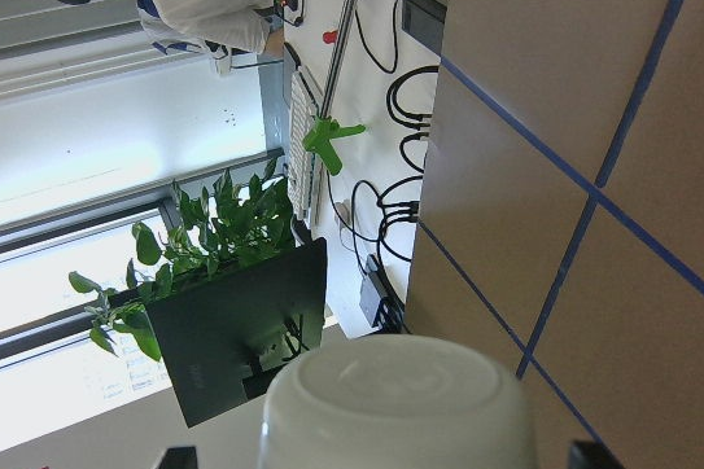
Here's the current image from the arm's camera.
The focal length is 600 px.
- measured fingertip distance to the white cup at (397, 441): 0.04 m.
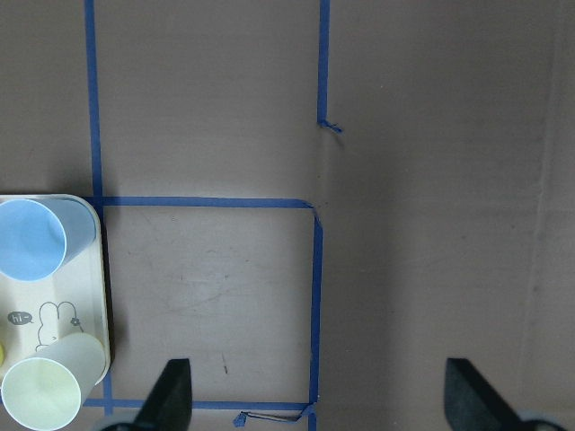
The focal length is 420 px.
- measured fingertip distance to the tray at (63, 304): 0.41 m.
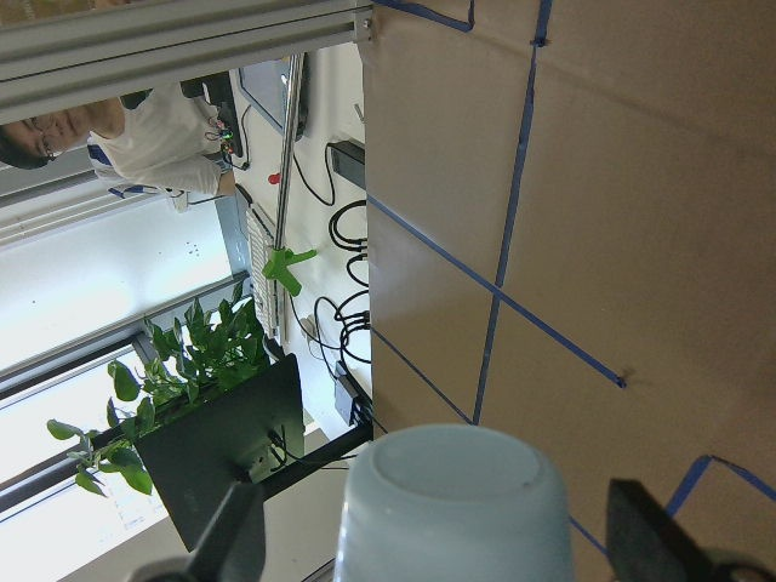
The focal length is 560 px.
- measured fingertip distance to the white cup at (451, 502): 0.03 m.
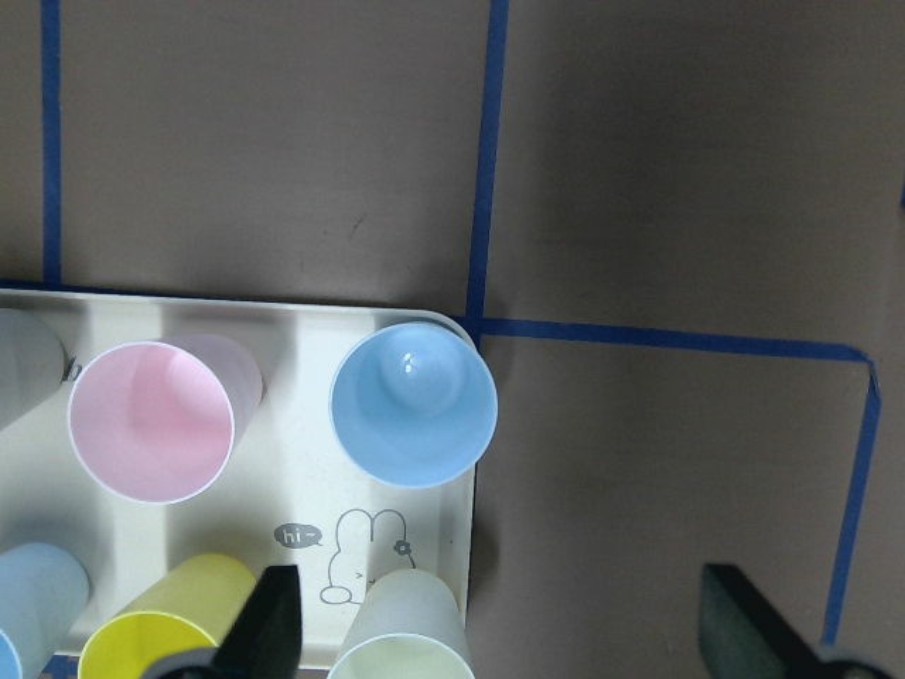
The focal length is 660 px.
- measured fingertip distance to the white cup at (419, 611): 0.20 m.
